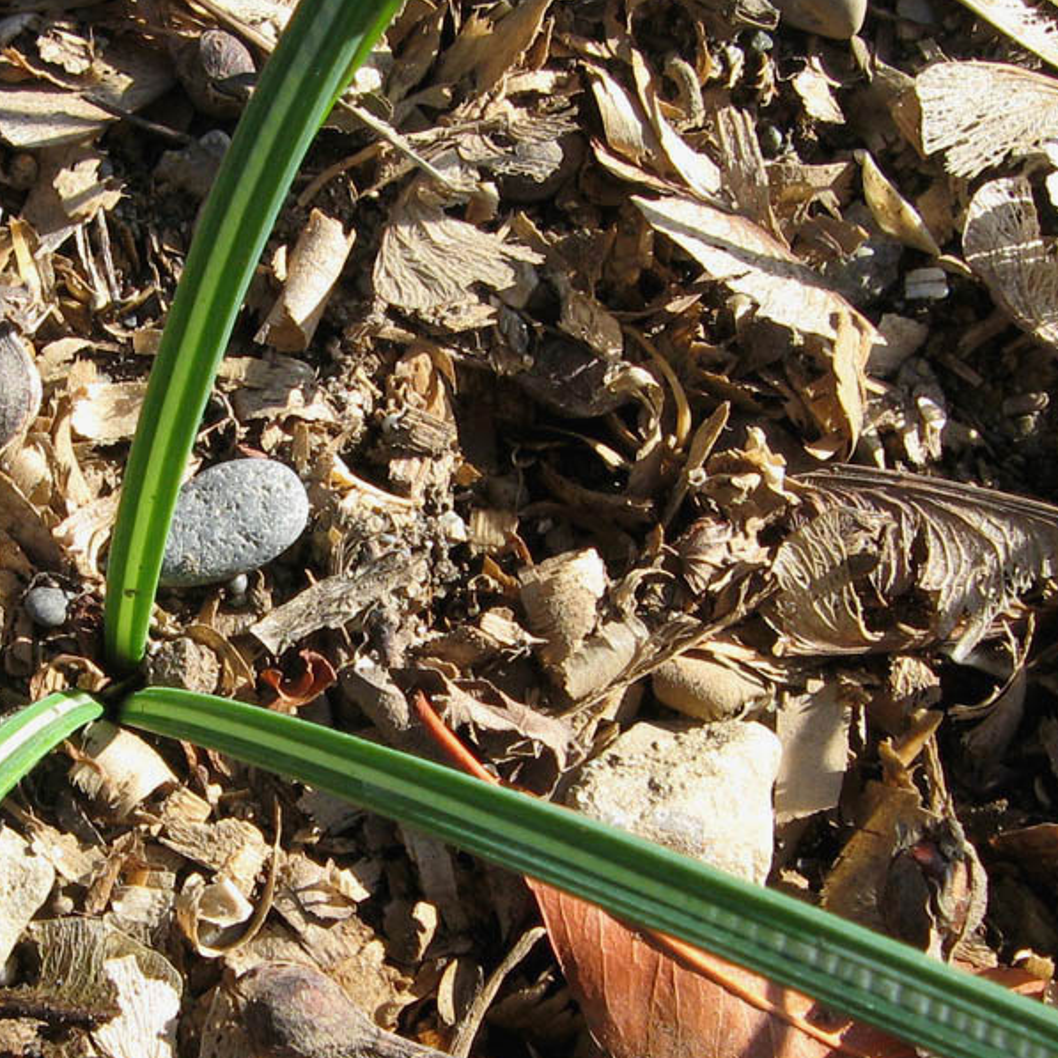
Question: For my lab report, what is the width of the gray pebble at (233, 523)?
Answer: The gray pebble at (233, 523) is roughly 0.3 in across.

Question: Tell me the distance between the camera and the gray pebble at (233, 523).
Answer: The z-distance from the camera to the gray pebble at (233, 523) is 4.4 in.

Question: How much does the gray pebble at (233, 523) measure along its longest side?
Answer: The span of the gray pebble at (233, 523) along its longest direction is 0.4 in.

